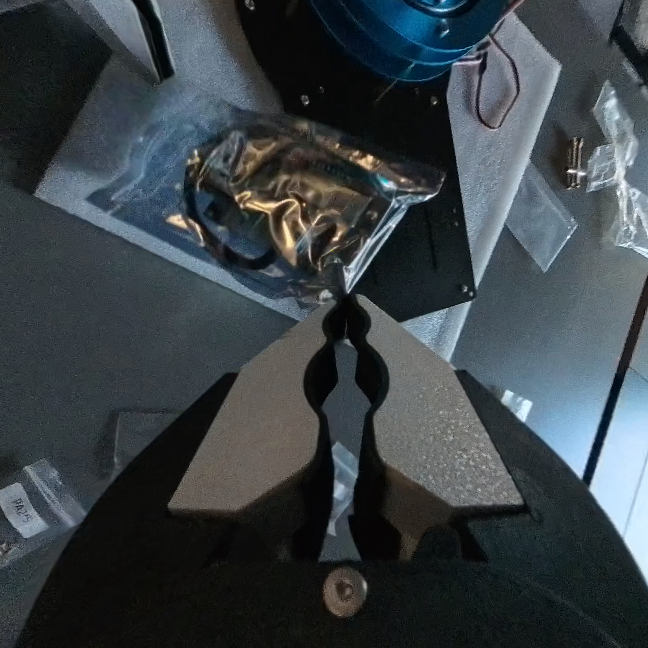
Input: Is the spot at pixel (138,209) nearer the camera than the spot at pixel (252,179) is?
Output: No
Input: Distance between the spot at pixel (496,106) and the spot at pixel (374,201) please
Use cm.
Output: Around 23.7cm
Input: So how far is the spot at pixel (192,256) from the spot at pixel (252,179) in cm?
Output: Around 8.0cm
